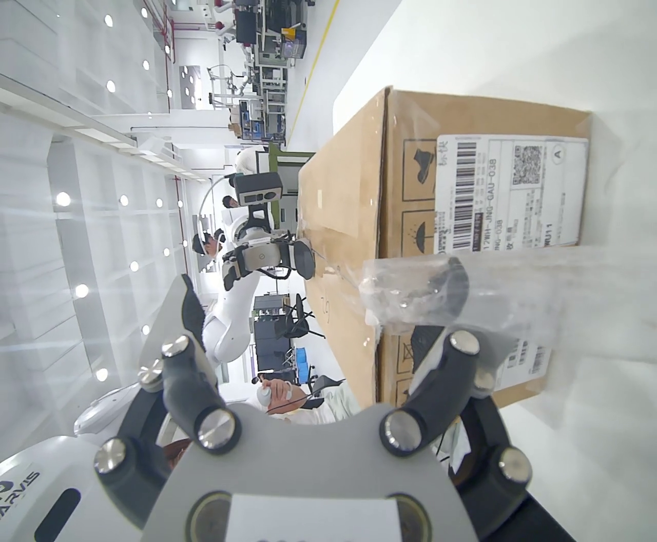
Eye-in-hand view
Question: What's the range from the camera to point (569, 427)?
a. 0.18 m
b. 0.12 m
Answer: a

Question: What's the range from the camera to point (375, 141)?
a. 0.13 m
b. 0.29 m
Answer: a

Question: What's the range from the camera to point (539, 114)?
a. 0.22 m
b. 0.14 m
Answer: b

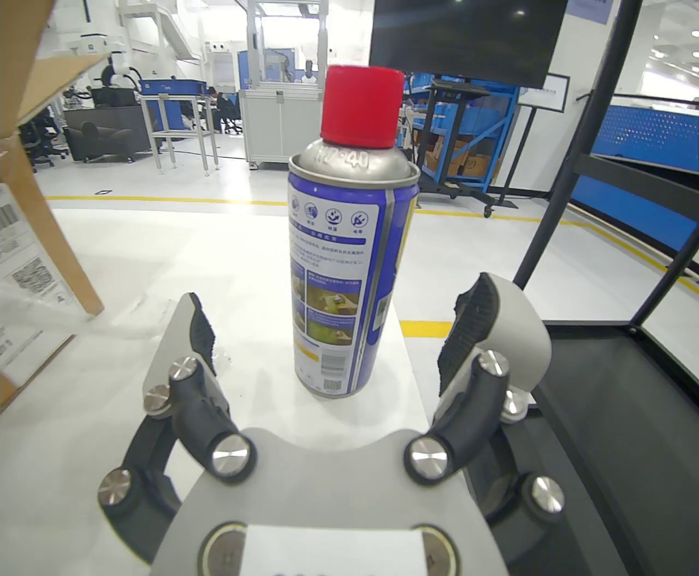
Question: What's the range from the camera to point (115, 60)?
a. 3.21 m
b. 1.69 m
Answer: a

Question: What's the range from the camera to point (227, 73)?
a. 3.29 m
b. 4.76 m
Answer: b

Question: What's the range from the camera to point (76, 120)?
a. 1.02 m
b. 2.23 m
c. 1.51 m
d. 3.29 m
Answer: d

